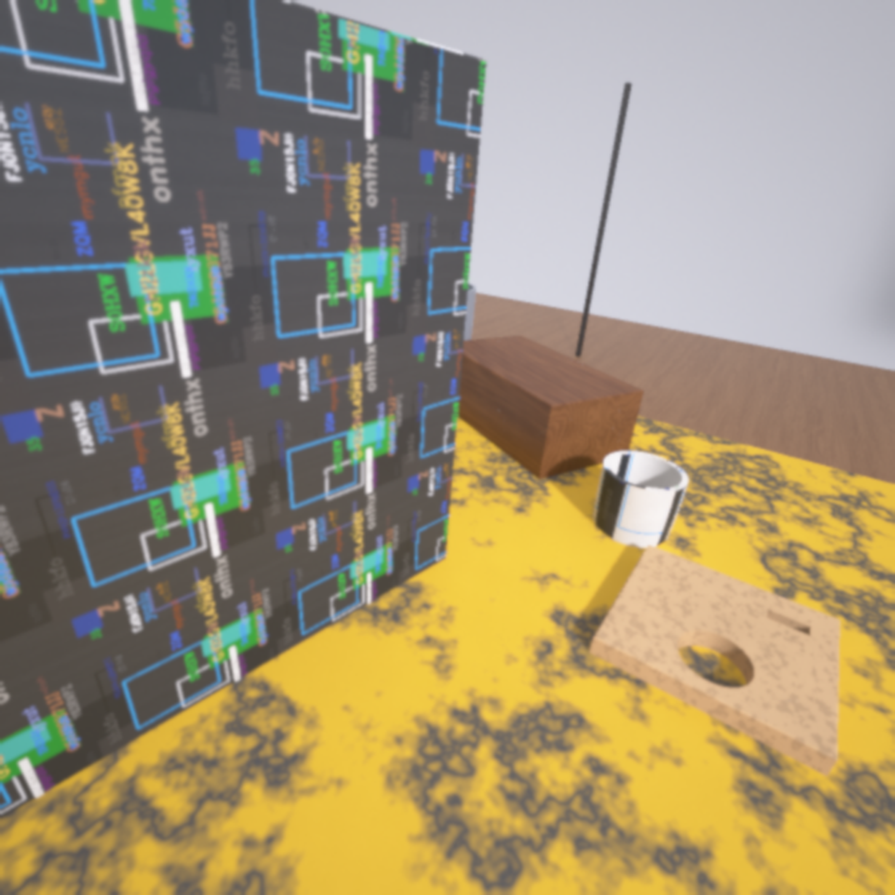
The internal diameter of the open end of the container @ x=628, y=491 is 36 millimetres.
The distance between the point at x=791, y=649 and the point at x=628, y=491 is 90 millimetres.
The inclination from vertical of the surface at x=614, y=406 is 0 degrees.
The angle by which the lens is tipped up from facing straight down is 63 degrees.
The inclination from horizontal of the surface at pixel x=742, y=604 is 0 degrees.
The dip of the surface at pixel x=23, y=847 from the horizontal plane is 0 degrees.
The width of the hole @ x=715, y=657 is 27 millimetres.
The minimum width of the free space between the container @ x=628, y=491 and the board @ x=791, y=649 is 8 millimetres.
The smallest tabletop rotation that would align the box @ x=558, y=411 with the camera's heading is 31 degrees.
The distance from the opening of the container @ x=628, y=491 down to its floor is 30 millimetres.
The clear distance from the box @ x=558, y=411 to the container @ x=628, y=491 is 37 millimetres.
